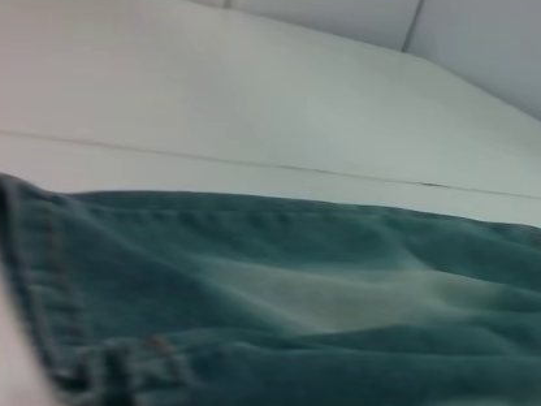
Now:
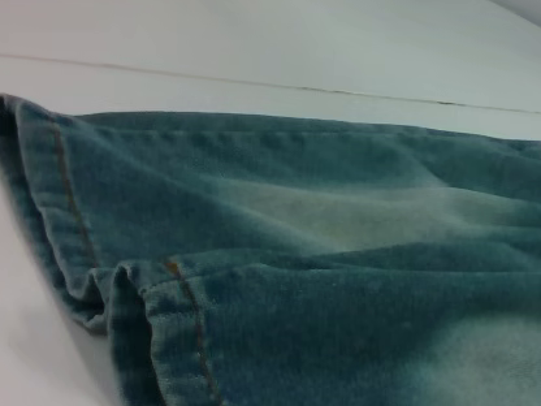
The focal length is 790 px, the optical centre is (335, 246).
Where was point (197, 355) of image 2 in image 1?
out of view
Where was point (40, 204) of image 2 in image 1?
[32, 283]
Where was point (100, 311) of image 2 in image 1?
[86, 389]
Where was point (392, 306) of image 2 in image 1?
[372, 388]
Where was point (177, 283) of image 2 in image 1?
[162, 360]
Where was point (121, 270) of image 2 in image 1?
[110, 348]
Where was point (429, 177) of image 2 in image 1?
[411, 259]
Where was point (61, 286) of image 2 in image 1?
[48, 364]
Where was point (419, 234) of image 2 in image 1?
[401, 316]
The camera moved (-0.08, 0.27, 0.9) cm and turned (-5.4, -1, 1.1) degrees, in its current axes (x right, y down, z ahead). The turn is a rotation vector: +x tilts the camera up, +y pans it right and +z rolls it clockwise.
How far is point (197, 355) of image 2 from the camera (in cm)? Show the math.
Same point in image 1: out of view, so can't triangulate
Estimated depth ~ 25.1 cm
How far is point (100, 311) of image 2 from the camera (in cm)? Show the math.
Same point in image 1: (86, 389)
Lens distortion: small
With the camera's turn undone = (86, 389) rotated by (5.4, 1, -1.1) degrees = (106, 317)
Parallax in x = 106 - 100 = 6 px, too small to triangulate
Estimated depth ~ 27.4 cm
